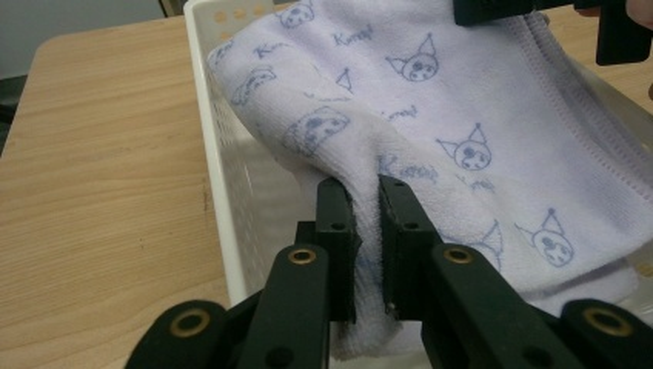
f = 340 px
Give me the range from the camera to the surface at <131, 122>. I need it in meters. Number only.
0.286

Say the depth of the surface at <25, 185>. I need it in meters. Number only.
0.247

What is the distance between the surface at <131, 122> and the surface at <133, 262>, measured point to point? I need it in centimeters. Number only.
13.7

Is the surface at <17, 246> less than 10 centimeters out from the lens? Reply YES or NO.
NO.

